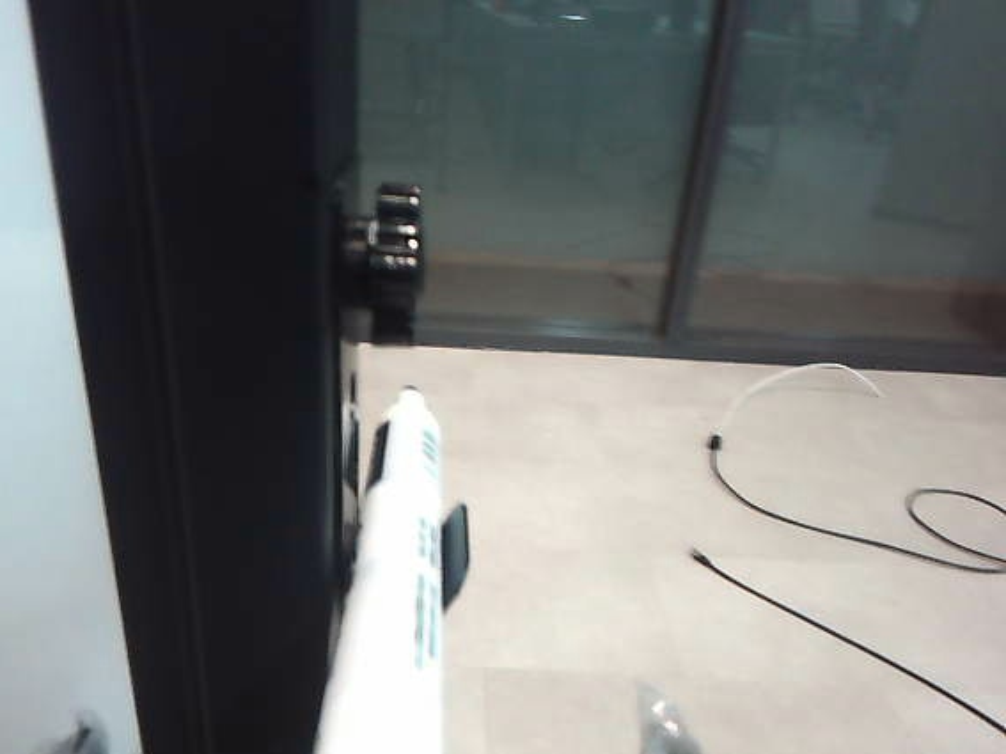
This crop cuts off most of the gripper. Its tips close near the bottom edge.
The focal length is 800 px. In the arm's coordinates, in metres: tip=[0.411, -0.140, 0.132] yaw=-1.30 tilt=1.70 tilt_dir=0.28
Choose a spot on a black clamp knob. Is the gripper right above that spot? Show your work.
Black clamp knob: pixel (385, 240)
Where the gripper would land: (373, 737)
Gap right in the picture ≈ -0.004 m
Gap up in the picture ≈ 0.032 m
Picture right, in the arm's axes = (cos(yaw), sin(yaw)) = (cos(-1.30), sin(-1.30)) = (0.267, -0.964)
Picture up, in the arm's axes = (-sin(yaw), cos(yaw)) = (0.964, 0.267)
Move = gap right * picture right + gap up * picture up = -0.004 * (0.267, -0.964) + 0.032 * (0.964, 0.267) = (0.030, 0.012) m
Goal = tip + move = (0.411, -0.140) + (0.030, 0.012) = (0.441, -0.128) m
Distance to move = sqrt(0.030^2 + 0.012^2) = 0.032 m
Lined up (within 0.02 m)? 0.032 >= 0.02, so no
